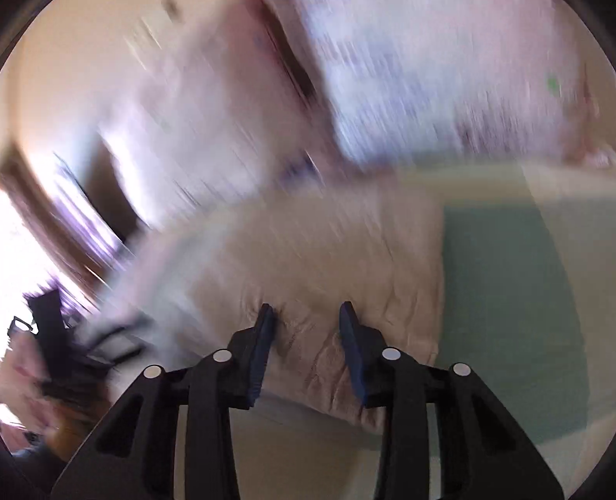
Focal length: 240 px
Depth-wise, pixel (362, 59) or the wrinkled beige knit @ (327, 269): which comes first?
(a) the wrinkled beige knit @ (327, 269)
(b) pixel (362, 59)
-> a
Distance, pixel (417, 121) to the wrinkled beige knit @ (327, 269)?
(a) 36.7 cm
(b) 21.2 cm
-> b
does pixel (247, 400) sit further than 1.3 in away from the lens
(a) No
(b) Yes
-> b
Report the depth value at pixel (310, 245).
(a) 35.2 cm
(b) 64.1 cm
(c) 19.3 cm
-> c
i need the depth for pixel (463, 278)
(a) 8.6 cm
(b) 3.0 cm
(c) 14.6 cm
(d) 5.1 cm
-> c
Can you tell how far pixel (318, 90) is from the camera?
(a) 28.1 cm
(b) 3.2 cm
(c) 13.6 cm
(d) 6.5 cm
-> a
